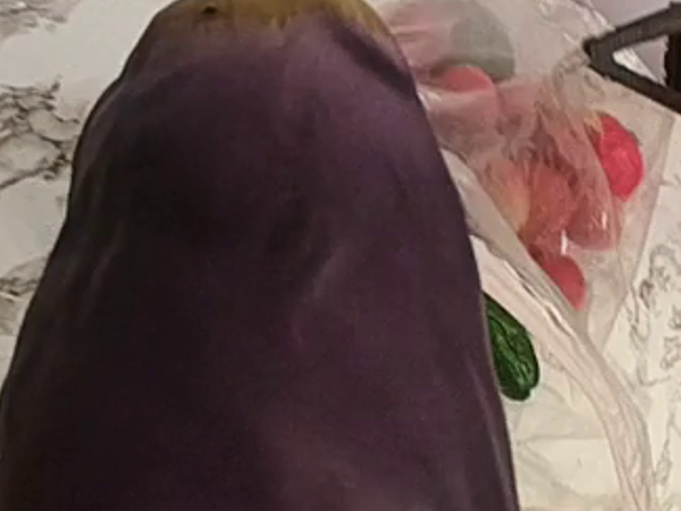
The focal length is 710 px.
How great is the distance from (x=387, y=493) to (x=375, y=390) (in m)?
0.011

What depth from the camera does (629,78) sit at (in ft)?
1.208

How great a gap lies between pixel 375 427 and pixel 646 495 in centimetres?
36.4

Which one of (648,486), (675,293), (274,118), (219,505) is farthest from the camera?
(675,293)

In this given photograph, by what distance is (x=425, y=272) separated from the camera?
0.084 meters

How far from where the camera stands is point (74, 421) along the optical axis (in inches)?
2.64

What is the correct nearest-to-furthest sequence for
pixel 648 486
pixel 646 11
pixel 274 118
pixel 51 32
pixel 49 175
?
1. pixel 274 118
2. pixel 49 175
3. pixel 51 32
4. pixel 648 486
5. pixel 646 11

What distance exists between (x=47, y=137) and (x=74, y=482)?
0.844ft

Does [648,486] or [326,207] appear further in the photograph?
[648,486]

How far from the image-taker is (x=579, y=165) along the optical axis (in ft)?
1.177

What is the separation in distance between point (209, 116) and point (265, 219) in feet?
0.053

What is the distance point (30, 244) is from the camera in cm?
26.1

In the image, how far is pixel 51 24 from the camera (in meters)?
0.322

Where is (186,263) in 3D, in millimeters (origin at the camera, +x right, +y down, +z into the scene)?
(-17, 1, 75)

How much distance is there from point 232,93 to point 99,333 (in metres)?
0.033

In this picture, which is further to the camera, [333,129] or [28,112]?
[28,112]

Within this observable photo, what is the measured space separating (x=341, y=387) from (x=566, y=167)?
0.315 m

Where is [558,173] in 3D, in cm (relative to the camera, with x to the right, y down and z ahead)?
(11.3, -4.2, 35.6)

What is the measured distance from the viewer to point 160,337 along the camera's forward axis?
7.0 centimetres

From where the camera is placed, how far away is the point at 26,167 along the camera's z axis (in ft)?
0.905

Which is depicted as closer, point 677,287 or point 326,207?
point 326,207

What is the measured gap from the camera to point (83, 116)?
303mm

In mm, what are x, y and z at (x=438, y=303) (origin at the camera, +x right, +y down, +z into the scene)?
(11, 6, 83)
